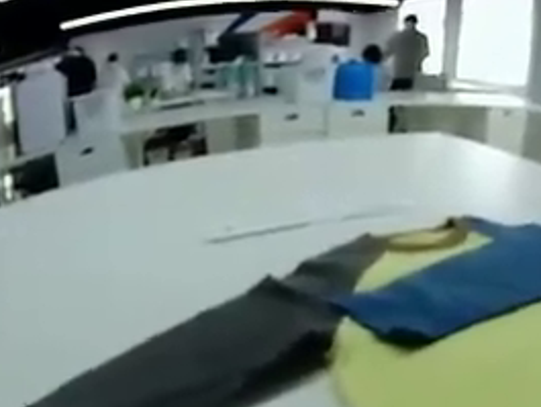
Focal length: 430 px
The distance from the camera to pixel column 450, row 403 is 22.1cm.
Comparing pixel column 523, row 236 with pixel column 197, row 232, the object at greater depth is pixel column 197, row 232.
Measured from the camera, pixel column 325, row 82 is 257.8cm away.
Pixel column 392, row 189 sits 67.3cm from the camera.
The actual distance between pixel column 392, row 189 and pixel column 321, row 74 is close to 202.4cm.
The camera is separated from pixel column 256, row 154 by 103.9cm.
The camera sees pixel column 321, row 74 at a depth of 255.2cm.
distance from pixel column 450, row 403 to pixel column 325, row 82 is roughly 251.3cm
